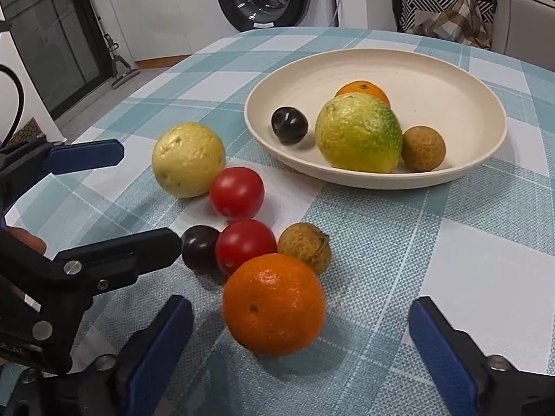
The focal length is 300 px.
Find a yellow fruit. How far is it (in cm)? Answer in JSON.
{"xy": [189, 156], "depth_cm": 16.1}
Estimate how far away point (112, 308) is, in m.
0.148
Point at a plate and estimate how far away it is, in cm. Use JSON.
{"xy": [429, 91], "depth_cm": 23.3}
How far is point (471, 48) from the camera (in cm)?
32.4
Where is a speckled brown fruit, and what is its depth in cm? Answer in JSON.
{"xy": [424, 149], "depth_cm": 15.8}
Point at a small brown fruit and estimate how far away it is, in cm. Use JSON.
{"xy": [304, 242], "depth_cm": 13.0}
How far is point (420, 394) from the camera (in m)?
0.103
